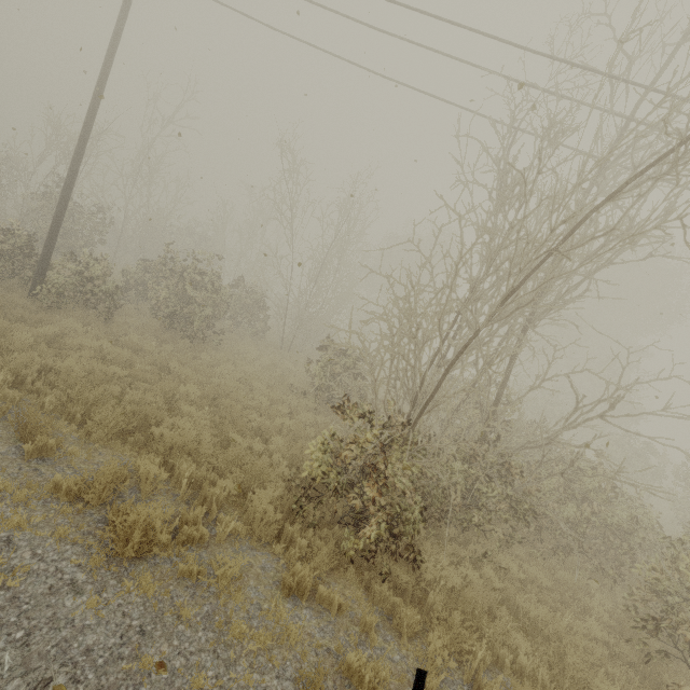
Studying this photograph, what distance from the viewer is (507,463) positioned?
7.70 metres

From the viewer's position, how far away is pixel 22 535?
167 inches

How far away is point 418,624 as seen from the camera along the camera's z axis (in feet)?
17.9

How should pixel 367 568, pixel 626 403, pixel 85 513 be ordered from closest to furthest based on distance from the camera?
pixel 85 513 → pixel 367 568 → pixel 626 403

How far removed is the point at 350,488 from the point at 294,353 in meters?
13.7

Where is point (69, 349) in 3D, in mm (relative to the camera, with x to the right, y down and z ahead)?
(-7635, 134, 9562)

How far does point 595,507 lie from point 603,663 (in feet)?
12.0

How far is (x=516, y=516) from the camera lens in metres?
7.93

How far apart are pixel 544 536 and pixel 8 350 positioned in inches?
550

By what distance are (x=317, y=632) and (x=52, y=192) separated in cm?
2177

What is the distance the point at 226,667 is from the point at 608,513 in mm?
9577

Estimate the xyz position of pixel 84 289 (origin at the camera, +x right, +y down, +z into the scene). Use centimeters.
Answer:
(-893, -190, 1183)

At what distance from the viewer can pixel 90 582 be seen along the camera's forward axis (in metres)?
4.04

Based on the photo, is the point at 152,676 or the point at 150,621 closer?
the point at 152,676

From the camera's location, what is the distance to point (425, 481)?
29.2ft

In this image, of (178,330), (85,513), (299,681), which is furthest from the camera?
(178,330)

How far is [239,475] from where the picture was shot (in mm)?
6688

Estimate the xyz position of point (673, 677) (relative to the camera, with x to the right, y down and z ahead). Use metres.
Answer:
(5.57, 5.65, 5.86)

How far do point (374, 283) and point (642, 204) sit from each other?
29845mm

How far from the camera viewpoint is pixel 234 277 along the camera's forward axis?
2806cm

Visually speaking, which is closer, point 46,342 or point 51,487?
point 51,487

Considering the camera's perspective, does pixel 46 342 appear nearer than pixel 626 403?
Yes

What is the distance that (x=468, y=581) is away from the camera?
7086 millimetres
